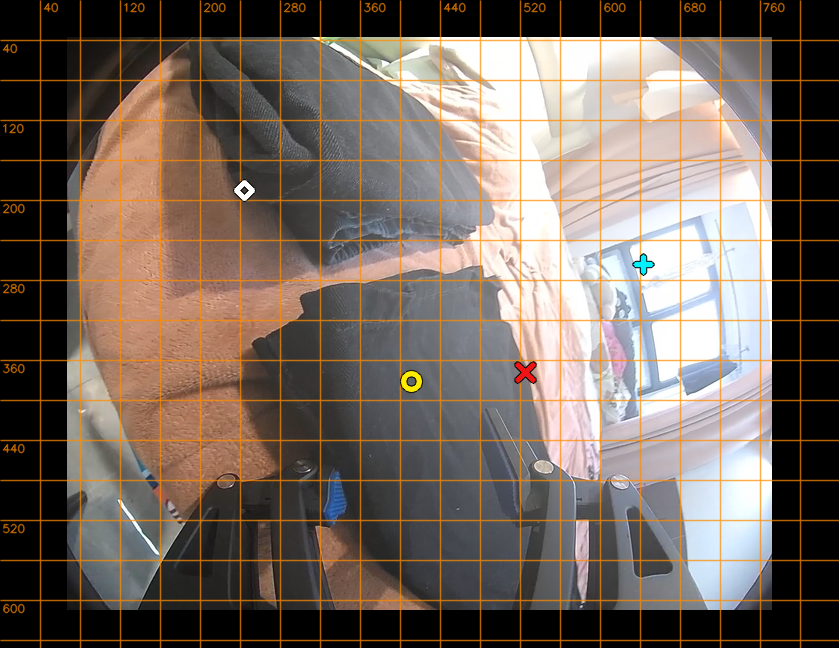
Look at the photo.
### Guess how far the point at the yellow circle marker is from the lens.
13.8 cm

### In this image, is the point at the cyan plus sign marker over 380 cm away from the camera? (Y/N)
N

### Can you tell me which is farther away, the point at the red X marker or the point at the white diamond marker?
the point at the red X marker

